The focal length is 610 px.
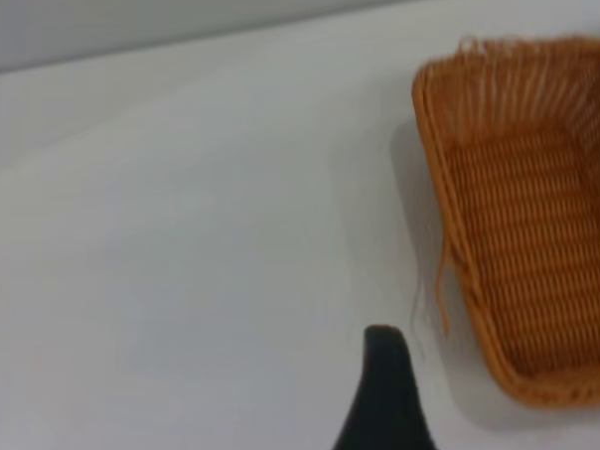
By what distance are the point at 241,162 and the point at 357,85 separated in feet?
0.508

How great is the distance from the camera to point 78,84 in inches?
26.72

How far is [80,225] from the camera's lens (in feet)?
1.956

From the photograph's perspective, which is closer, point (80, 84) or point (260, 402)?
point (260, 402)

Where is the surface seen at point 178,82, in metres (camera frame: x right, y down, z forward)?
(-0.134, -0.157, 0.676)

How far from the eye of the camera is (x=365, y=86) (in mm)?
664

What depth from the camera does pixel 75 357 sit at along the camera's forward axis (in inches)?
21.02

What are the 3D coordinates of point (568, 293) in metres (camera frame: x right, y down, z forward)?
(0.235, 0.060, 0.536)

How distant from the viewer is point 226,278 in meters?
0.565

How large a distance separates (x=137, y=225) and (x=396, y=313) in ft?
0.861

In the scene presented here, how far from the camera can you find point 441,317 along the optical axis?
0.540 metres

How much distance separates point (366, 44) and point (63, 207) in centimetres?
37.0

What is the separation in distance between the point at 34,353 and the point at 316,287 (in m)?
0.254

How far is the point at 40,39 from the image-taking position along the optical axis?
65.4 centimetres

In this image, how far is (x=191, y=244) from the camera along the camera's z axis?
583 mm

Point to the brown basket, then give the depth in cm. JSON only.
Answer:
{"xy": [529, 219], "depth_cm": 57.1}
